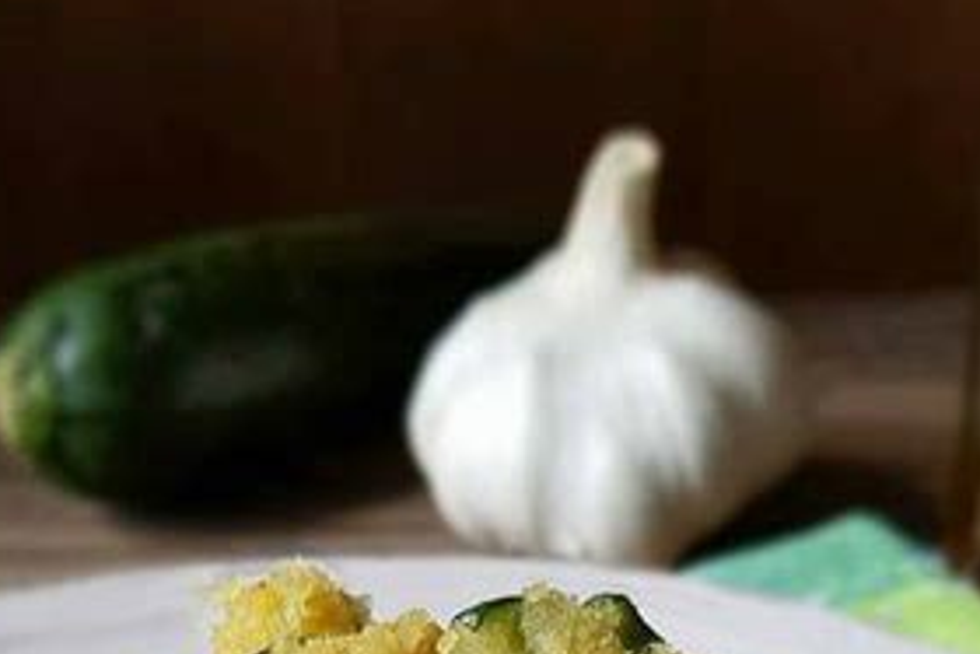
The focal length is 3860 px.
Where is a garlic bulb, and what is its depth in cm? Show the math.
Location: (607, 389)
Edge pixels: (463, 536), (719, 274)
Size in pixels = √((719 − 463)² + (536 − 274)²) = 366 px
True size ≈ 6.3 cm
Depth = focal length × true size ÷ size in pixels = 3860 × 6.3 ÷ 366 = 66.4 cm
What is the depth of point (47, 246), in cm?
82.6
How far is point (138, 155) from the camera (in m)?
0.82
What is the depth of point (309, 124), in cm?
81.4
